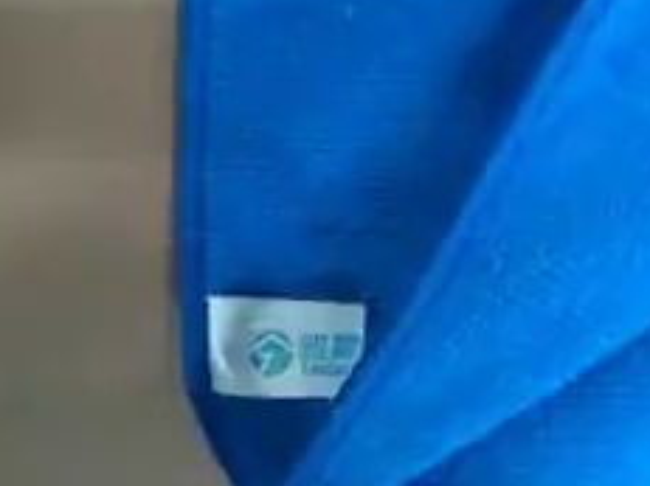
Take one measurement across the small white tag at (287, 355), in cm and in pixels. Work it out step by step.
Actual span ≈ 2.2 cm
Edge pixels: (287, 299), (287, 397)
Span in pixels = 397 - 299 = 98 px
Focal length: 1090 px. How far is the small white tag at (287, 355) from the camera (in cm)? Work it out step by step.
Distance from the camera = focal length × actual span / span in pixels = 1090 × 2.2 / 98 = 24.5 cm
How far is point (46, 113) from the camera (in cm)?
21.4
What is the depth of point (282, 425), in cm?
23.8
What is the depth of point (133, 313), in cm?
23.3
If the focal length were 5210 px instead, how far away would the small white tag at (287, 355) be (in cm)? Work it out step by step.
Distance from the camera = focal length × actual span / span in pixels = 5210 × 2.2 / 98 = 117.0 cm
